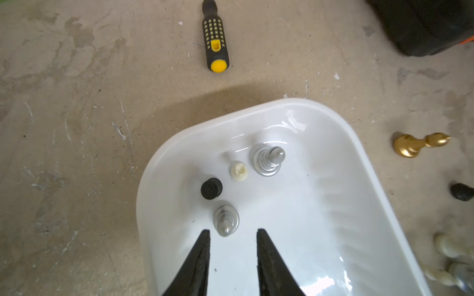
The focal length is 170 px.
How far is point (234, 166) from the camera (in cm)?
16.7
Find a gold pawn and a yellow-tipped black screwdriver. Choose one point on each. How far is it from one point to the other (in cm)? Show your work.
Gold pawn: at (407, 145), depth ≈ 18.0 cm
Yellow-tipped black screwdriver: at (213, 26), depth ≈ 18.9 cm
Gap in the image plane ≈ 24.7 cm
Depth gap = 18.9 - 18.0 = 0.9 cm
Total distance = √(gap in the image plane² + depth gap²) = √(24.7² + 0.9²) = 24.7 cm
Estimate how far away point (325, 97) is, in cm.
20.2
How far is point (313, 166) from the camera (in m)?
0.174
